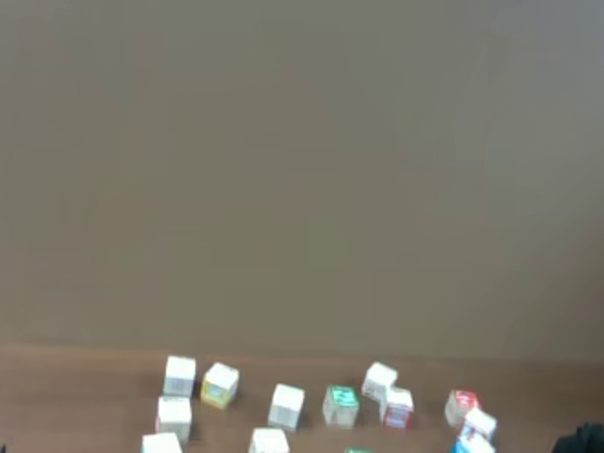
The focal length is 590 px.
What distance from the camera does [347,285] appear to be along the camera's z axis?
0.73 metres

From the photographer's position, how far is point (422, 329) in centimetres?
79.4

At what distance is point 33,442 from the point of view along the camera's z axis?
51.8 centimetres

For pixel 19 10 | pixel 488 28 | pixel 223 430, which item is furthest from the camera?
pixel 488 28

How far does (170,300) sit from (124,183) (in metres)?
0.15

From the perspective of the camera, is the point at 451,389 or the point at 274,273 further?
the point at 451,389

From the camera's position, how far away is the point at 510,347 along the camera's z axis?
2.792ft

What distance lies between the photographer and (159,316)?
2.244 feet

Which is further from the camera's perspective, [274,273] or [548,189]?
[548,189]

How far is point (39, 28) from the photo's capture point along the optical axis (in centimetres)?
52.9

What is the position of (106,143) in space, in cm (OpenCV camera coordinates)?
(-19.5, -8.2, 58.8)

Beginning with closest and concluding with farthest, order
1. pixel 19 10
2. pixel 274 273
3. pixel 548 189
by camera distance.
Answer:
pixel 19 10 → pixel 274 273 → pixel 548 189

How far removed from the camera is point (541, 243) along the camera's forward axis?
784mm

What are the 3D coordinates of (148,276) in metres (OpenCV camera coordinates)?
(-0.172, 0.057, 0.660)

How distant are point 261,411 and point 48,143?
351 millimetres

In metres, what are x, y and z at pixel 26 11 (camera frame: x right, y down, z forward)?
(-0.244, -0.189, 0.520)

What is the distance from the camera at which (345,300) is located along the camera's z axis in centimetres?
74.2

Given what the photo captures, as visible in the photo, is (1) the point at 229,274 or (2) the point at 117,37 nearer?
(2) the point at 117,37

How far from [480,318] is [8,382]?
58.9 centimetres

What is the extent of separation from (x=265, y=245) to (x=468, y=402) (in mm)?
295

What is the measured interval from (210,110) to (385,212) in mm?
240

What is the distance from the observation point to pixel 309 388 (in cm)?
69.1

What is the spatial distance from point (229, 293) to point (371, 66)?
11.77 inches
